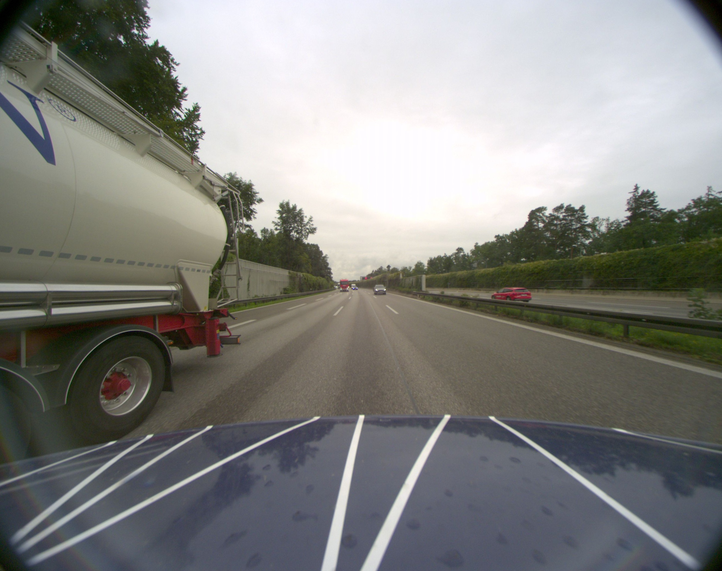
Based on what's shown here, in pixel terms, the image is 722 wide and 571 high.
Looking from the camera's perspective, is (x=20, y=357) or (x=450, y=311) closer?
(x=20, y=357)

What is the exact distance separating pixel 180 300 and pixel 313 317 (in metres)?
10.4

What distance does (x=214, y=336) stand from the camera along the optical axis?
4608 millimetres

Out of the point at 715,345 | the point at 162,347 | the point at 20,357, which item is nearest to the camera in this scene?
the point at 20,357

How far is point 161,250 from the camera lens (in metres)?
3.29

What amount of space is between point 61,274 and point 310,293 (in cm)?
4810

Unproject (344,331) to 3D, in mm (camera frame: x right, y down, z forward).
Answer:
(-662, 1588, 9413)

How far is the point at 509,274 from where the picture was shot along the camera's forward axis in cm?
4621

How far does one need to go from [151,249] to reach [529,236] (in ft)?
273

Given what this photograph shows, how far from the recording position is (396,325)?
1059cm

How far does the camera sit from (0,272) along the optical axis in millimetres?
1912

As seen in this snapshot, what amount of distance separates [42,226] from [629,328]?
953 centimetres

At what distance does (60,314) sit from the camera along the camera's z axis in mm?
2175

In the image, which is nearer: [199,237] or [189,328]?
[199,237]

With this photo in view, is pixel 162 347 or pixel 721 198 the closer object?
pixel 162 347

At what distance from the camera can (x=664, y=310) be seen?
16.9 metres

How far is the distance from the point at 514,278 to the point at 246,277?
43339 millimetres

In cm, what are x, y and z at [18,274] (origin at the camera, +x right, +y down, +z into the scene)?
(-274, -11, 202)

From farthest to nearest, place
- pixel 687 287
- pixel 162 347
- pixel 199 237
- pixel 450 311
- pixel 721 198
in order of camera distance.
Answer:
pixel 721 198, pixel 687 287, pixel 450 311, pixel 199 237, pixel 162 347

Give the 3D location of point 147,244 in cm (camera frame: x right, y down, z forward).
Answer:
(-261, -53, 308)

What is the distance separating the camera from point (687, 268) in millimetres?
21206

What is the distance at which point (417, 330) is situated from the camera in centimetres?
934

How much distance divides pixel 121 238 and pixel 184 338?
93.1 inches
